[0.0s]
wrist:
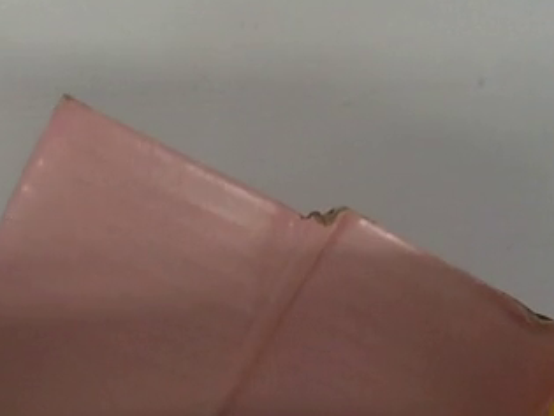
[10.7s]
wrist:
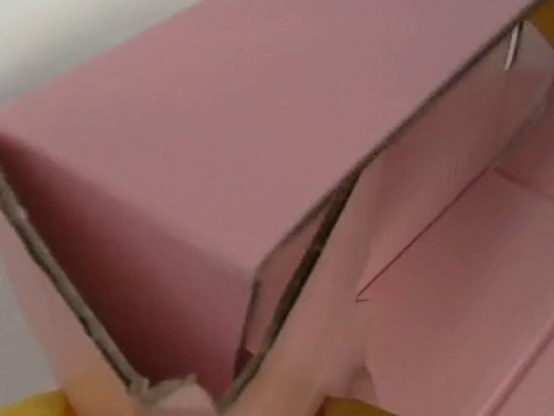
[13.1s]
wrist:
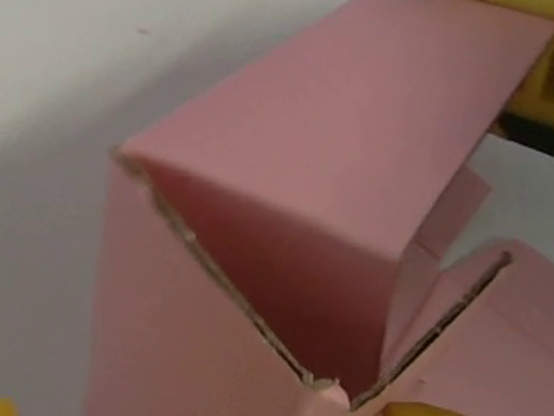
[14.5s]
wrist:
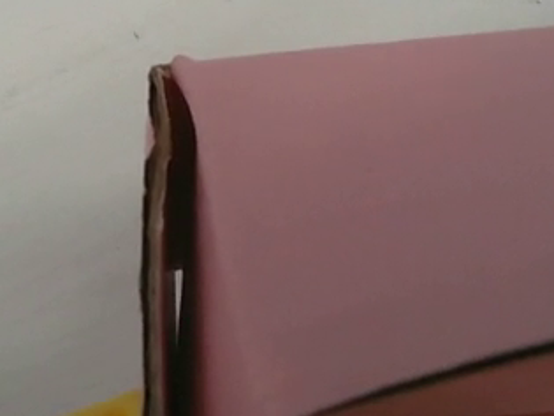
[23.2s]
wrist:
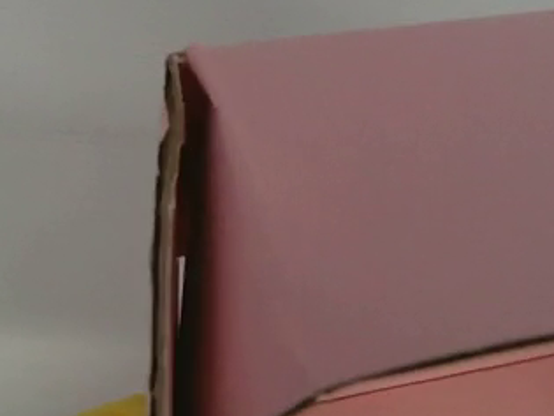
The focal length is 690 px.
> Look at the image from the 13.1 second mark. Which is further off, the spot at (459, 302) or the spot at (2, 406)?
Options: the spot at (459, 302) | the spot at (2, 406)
the spot at (459, 302)
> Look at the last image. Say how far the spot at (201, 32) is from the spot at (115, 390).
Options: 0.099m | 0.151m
0.151m
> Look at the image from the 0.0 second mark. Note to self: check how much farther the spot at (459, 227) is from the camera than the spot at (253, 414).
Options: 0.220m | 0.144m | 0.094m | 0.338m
0.144m
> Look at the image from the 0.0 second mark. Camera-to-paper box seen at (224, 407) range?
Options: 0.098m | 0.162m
0.098m
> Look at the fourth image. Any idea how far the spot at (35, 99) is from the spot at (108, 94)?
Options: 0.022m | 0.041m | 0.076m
0.022m
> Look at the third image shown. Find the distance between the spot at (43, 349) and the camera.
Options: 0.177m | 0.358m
0.177m
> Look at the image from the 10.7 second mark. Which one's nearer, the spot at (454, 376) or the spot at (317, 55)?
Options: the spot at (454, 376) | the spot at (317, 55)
the spot at (317, 55)
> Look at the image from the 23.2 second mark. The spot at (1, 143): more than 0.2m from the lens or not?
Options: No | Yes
Yes
